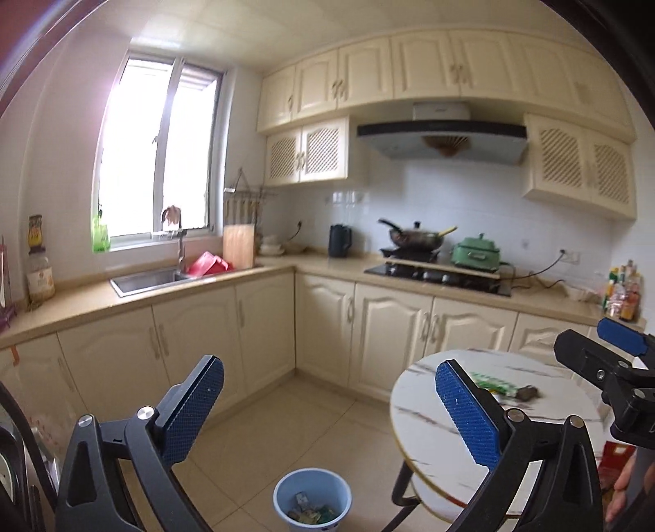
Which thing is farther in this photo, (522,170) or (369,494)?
(522,170)

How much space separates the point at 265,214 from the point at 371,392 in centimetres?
154.3

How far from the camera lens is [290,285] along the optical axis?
1.56 m

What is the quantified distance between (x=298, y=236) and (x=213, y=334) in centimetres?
129.4

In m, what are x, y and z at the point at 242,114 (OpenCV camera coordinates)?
(-0.676, -1.340, 1.648)

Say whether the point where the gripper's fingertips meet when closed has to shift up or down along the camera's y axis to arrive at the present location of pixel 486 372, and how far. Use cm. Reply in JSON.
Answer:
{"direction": "down", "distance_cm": 19.8}

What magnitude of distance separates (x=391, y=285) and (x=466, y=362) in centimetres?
60.9

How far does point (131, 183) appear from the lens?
3.984ft

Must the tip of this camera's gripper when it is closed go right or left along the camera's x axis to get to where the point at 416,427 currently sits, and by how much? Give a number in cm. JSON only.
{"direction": "right", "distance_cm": 16.8}

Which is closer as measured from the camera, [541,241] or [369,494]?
[369,494]

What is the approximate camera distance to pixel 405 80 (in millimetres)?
1087

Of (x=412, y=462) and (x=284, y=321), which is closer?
(x=412, y=462)

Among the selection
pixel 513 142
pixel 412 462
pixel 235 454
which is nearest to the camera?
pixel 412 462

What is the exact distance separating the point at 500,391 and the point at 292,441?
1.12 m

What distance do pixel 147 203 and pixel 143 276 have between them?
0.50 m

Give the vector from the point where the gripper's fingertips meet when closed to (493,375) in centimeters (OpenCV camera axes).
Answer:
(44.5, 20.4, 45.5)

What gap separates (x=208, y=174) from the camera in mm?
1673

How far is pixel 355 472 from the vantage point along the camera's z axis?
3.385ft

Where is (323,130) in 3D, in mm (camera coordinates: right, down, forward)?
(-41, -1082, 1591)

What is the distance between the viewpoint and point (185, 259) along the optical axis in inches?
57.47

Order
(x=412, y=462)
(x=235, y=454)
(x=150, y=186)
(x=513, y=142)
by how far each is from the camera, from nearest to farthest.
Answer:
(x=412, y=462)
(x=513, y=142)
(x=235, y=454)
(x=150, y=186)

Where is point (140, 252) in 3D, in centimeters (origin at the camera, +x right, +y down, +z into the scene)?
(-108.5, -20.0, 122.4)

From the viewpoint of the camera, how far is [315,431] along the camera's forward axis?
51.98 inches

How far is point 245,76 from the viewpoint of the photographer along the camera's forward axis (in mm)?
1554

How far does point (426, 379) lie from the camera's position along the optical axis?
1.963 feet

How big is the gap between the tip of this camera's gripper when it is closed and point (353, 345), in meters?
1.33

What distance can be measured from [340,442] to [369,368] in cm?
44.3
